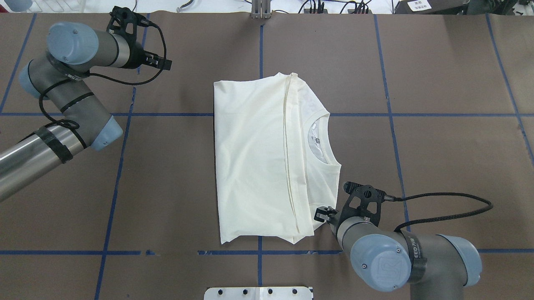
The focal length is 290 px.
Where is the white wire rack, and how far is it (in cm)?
(37, 6), 115.8 cm
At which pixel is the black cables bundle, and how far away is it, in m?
(360, 7), 1.123 m
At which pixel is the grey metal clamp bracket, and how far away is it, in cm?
(260, 9), 99.1 cm
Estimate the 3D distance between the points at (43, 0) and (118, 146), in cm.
79.7
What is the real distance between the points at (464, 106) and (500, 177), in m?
0.236
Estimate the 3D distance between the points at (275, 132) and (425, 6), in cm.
78.8
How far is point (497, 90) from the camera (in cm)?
93.8
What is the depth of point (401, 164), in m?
0.848
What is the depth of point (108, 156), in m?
0.850
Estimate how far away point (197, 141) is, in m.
0.865
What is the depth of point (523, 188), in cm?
82.6
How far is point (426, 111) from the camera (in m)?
0.904
